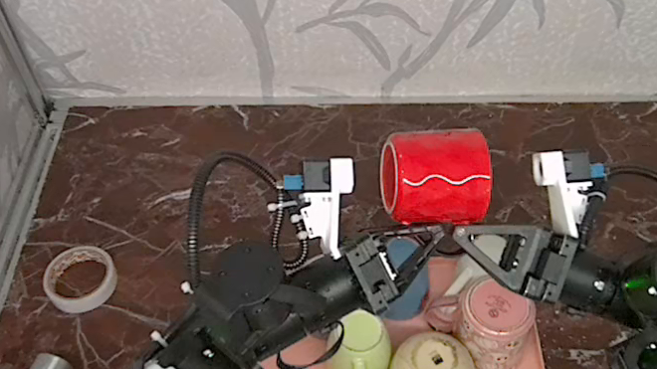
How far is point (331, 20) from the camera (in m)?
1.167
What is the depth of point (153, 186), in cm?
113.1
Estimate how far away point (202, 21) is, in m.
1.165
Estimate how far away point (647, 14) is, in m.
1.160
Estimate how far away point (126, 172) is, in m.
1.150
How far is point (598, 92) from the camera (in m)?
1.285
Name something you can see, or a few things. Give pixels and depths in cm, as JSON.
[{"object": "tape roll", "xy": [95, 299], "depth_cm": 98.7}]
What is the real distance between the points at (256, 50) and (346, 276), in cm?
65.3
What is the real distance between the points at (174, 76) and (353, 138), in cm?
32.6
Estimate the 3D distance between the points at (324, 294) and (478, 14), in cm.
66.4
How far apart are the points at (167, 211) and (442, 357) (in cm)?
48.5
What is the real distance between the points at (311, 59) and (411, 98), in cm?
18.7
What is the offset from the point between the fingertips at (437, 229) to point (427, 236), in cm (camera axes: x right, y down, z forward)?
-1.0, 0.6, -0.9
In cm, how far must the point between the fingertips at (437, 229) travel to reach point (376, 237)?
6.9
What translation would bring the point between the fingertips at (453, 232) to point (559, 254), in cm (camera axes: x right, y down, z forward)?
8.9, 1.5, -4.8
